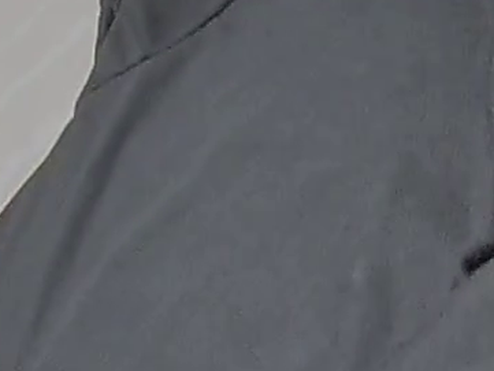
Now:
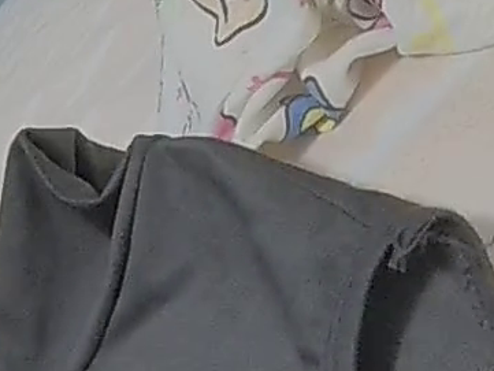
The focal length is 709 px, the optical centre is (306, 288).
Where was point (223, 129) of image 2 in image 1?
out of view
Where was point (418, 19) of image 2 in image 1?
out of view
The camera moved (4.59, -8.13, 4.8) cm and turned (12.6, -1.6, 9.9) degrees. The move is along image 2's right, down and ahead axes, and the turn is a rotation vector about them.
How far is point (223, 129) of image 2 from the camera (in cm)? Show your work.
Match in image 1: out of view, so can't triangulate
Depth ≈ 24.3 cm
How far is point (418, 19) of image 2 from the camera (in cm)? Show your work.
Match in image 1: out of view, so can't triangulate
Depth ≈ 19.9 cm
